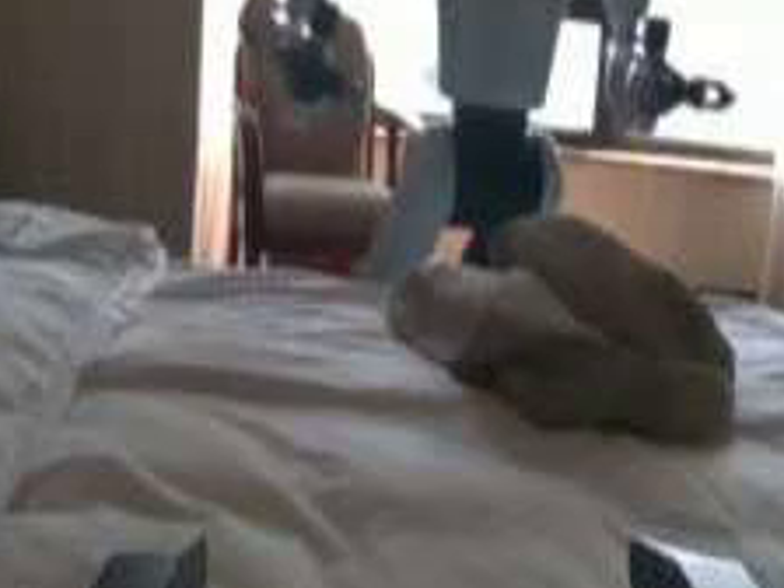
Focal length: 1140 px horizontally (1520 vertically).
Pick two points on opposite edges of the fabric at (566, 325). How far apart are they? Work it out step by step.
True span: about 38.6 cm
Edge pixels: (469, 267), (727, 422)
Apparent span = sqrt((727 - 469)^2 + (422 - 267)^2) = 301 px
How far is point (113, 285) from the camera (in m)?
1.465
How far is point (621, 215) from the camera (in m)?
4.647
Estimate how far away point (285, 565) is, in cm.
86.8
